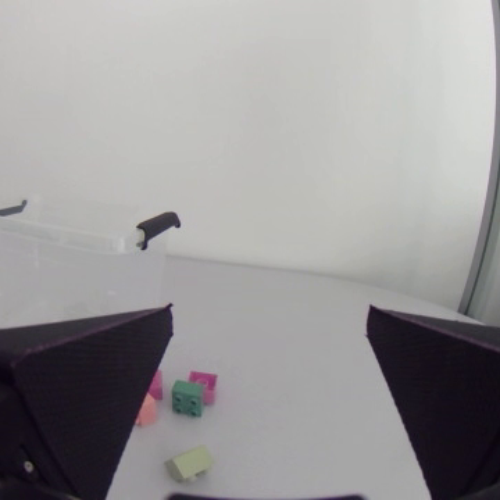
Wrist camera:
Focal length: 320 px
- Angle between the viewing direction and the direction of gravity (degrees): 75
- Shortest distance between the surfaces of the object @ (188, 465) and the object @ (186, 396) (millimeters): 71
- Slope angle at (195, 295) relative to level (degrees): 0
